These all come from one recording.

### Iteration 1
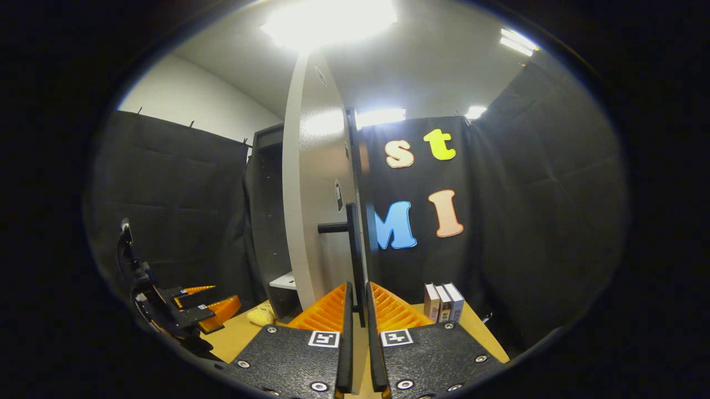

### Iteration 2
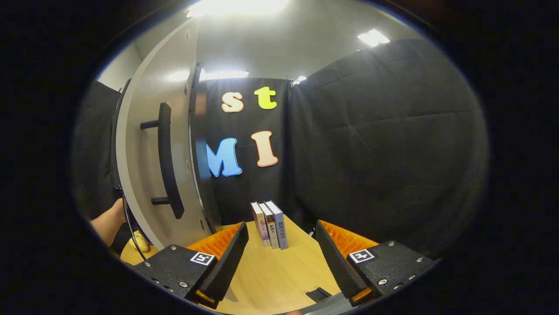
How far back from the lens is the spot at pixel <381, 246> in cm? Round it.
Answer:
6 centimeters
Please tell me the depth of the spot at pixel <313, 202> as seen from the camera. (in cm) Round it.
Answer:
87 centimeters
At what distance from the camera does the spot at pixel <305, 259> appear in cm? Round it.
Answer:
38 centimeters
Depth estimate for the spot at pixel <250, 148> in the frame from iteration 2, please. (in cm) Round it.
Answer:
95 centimeters
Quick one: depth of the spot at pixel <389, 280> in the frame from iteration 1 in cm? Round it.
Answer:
87 centimeters
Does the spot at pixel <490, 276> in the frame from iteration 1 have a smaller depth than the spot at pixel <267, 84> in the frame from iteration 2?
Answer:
yep
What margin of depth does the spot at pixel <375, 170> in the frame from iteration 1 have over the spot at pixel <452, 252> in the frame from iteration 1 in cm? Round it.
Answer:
19 centimeters
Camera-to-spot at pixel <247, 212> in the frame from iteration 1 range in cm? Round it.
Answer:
58 centimeters
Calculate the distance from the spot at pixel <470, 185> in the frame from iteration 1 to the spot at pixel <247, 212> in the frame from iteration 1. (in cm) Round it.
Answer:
112 centimeters
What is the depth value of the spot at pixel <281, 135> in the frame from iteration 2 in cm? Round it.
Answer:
103 centimeters
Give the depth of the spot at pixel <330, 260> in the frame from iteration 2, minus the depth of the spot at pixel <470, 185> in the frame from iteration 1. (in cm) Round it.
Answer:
-78 centimeters
